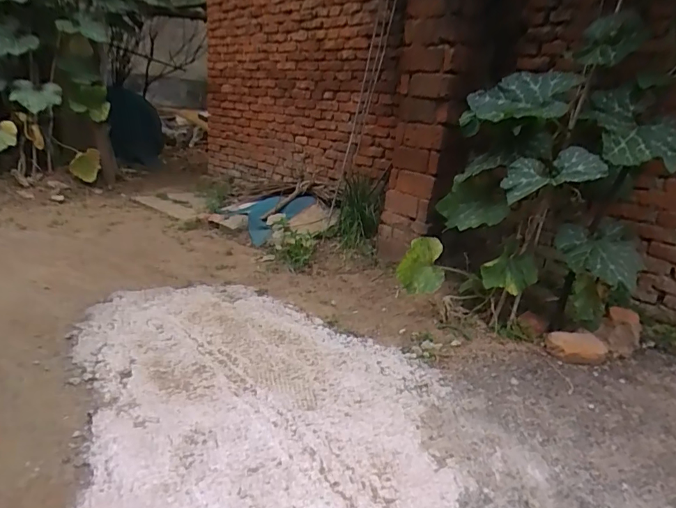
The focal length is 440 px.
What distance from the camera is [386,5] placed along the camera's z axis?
2.431 m

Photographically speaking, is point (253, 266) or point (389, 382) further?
point (253, 266)

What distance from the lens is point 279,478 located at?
1.028 metres

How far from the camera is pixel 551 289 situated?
2.270 metres

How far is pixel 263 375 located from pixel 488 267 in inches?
37.15

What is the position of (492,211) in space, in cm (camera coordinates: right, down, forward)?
(57.9, -16.1, 165.6)

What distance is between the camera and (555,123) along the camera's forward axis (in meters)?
1.832

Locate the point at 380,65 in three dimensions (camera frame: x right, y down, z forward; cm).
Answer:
(23.9, -107.0, 250.3)

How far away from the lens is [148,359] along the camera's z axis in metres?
1.443

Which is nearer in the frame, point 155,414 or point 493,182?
point 155,414

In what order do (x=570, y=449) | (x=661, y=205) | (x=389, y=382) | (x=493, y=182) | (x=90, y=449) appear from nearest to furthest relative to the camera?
(x=90, y=449), (x=570, y=449), (x=389, y=382), (x=493, y=182), (x=661, y=205)

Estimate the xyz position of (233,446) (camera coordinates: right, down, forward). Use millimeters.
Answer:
(-262, 482, 1103)

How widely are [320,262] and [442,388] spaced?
3.869ft

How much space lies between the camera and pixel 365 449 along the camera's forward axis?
44.85 inches

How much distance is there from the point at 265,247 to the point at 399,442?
1.681 m

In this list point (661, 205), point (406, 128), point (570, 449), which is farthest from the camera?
point (406, 128)

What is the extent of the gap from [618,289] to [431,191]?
979 mm

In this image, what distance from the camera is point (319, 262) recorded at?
2.434 m

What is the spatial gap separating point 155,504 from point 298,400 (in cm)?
46.3

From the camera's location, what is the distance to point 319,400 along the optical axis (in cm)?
130.9

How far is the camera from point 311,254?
244.8cm

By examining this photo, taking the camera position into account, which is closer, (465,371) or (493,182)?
(465,371)

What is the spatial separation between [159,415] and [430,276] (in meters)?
1.041
